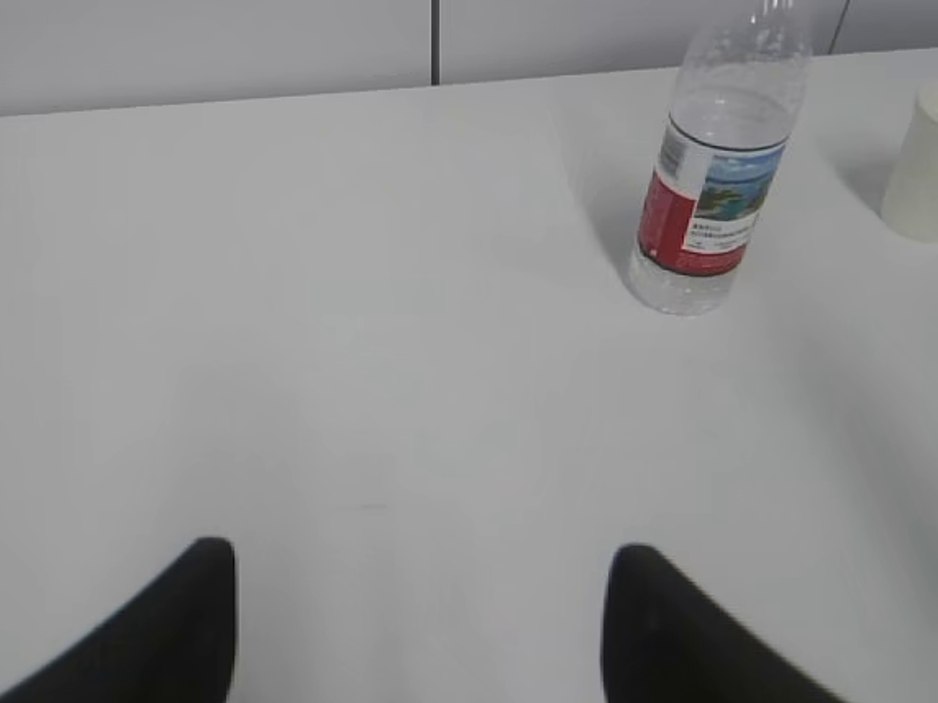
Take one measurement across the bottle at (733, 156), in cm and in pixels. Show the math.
Real size ≈ 5.0 cm
Edge pixels: (667, 133), (775, 171)
Size in the image = √((775 − 667)² + (171 − 133)²) = 114 px
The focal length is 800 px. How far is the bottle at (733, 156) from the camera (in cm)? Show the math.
Depth = focal length × real size ÷ size in the image = 800 × 5.0 ÷ 114 = 35.1 cm
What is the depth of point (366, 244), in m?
0.482
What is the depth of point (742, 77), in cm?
34.7
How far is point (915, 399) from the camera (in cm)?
39.2
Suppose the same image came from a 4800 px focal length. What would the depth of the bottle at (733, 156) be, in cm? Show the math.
Depth = focal length × real size ÷ size in the image = 4800 × 5.0 ÷ 114 = 210.5 cm
